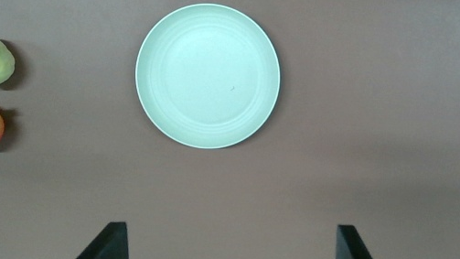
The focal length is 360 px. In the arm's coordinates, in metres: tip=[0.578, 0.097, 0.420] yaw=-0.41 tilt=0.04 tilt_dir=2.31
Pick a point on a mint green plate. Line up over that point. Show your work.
Mint green plate: pixel (208, 70)
Going straight down, the gripper lands at: (258, 113)
Error right in the picture ≈ -0.081 m
Error up in the picture ≈ 0.069 m
Picture right, in the arm's axes = (cos(yaw), sin(yaw)) = (cos(-0.41), sin(-0.41)) = (0.917, -0.399)
Picture up, in the arm's axes = (-sin(yaw), cos(yaw)) = (0.399, 0.917)
Move = error right * picture right + error up * picture up = -0.081 * (0.917, -0.399) + 0.069 * (0.399, 0.917) = (-0.047, 0.096) m
Target = tip + move = (0.578, 0.097) + (-0.047, 0.096) = (0.531, 0.193) m
Length of the move = sqrt((-0.047)^2 + 0.096^2) = 0.107 m
Lined up before the move (within 0.02 m)? 0.107 >= 0.02, so no
